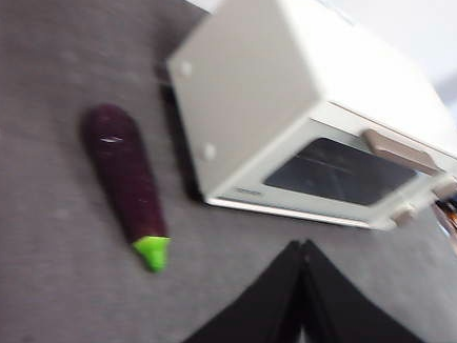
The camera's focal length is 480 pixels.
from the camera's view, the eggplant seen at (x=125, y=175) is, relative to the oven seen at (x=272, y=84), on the left.
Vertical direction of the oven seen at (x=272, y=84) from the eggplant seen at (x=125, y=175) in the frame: up
